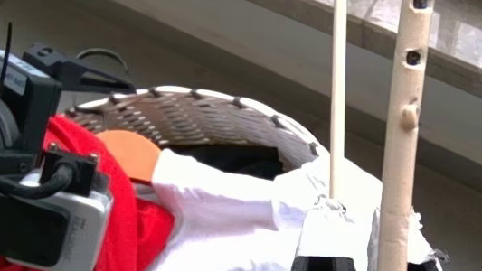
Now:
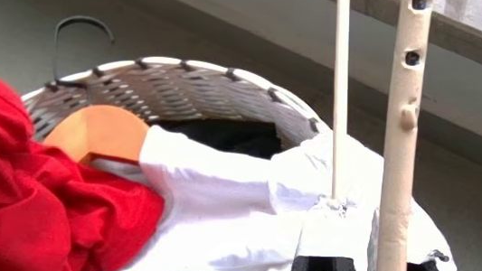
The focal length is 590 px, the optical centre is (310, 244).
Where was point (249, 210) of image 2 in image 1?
[253, 227]
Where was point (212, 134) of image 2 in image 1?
[219, 157]
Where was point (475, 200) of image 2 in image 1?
[468, 222]
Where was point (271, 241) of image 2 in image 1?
[274, 255]
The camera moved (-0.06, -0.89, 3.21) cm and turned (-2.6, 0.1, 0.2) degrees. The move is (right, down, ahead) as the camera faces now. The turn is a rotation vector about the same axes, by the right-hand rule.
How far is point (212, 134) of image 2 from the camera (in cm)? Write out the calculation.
Same point in image 1: (219, 157)
Lens distortion: small
Without the rotation = (219, 157) rotated by (2.6, -0.1, -0.2) degrees = (217, 130)
Parallax in x = 217 − 212 = 5 px, too small to triangulate
Estimated depth ≈ 49.3 cm
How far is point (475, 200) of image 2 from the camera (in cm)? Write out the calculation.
Same point in image 1: (468, 222)
Lens distortion: small
Without the rotation = (468, 222) rotated by (2.6, -0.1, -0.2) degrees = (467, 195)
Parallax in x = 467 − 475 = -8 px, too small to triangulate
Estimated depth ≈ 74.7 cm
